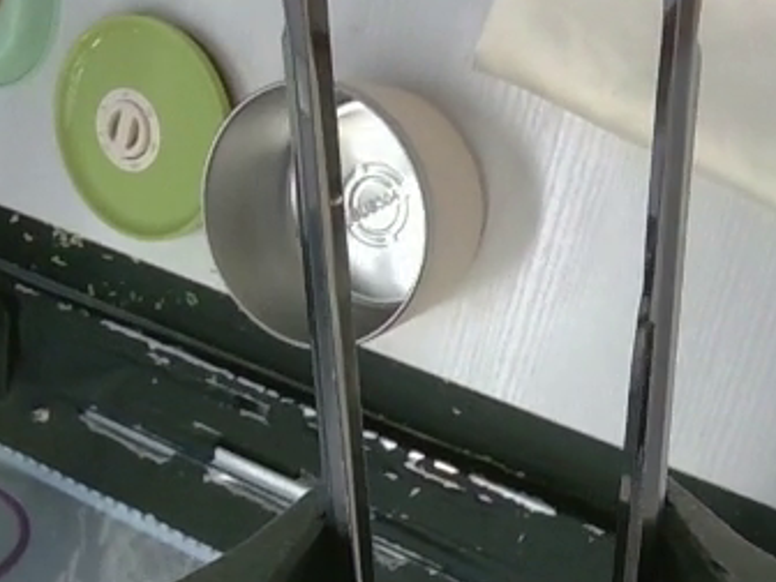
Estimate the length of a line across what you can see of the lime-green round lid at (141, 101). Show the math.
Real span ≈ 11.4 cm
Edges: (110, 225), (161, 22)
Apparent span = √((161 − 110)² + (225 − 22)²) = 209 px
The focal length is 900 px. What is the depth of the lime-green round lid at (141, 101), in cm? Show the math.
Distance = focal length × real span ÷ apparent span = 900 × 11.4 ÷ 209 = 49.1 cm
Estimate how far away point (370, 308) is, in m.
0.439
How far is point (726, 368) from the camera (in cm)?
39.9
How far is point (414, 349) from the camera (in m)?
0.457
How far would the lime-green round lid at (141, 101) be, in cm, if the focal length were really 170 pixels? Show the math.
Distance = focal length × real span ÷ apparent span = 170 × 11.4 ÷ 209 = 9.3 cm
